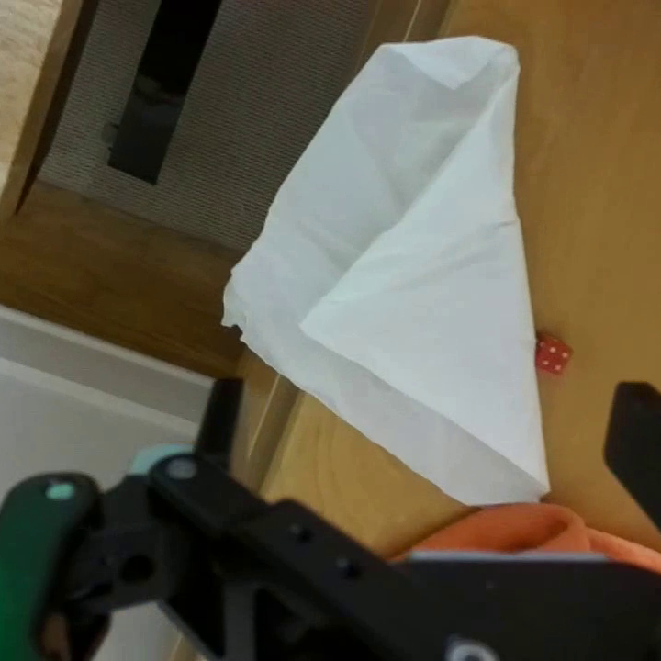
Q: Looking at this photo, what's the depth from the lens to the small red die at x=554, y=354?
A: Approximately 33.5 cm.
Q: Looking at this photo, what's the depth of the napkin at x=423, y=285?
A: Approximately 31.6 cm.
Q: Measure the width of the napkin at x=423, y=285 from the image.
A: Looks like 14.4 cm.
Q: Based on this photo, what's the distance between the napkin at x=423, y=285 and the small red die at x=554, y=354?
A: Roughly 7.9 cm.
